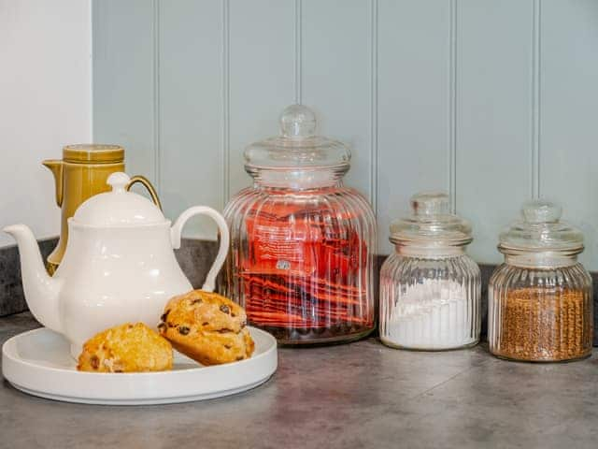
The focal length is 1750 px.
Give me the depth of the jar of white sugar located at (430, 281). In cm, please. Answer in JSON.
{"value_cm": 154.8}
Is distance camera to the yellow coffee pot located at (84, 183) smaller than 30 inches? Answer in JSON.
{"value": false}
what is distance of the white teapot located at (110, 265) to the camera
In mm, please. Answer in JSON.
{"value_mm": 1455}
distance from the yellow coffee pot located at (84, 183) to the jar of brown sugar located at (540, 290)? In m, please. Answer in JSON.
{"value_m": 0.444}
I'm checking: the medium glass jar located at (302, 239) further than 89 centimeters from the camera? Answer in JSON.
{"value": true}
